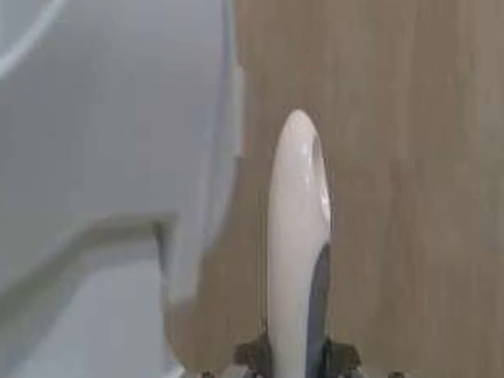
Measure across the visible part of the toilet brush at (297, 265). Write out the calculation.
True span ≈ 2.1 cm
Opposite edges: (267, 265), (329, 267)
Apparent span = √((329 - 267)² + (267 - 265)²) = 62 px
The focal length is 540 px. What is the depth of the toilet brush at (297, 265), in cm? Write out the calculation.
Depth = focal length · true span / apparent span = 540 · 2.1 / 62 = 18.3 cm
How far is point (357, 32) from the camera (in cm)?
57.6
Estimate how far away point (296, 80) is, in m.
0.624
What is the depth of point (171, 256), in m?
0.273
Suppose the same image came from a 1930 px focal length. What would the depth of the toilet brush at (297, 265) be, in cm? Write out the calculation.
Depth = focal length · true span / apparent span = 1930 · 2.1 / 62 = 65.4 cm
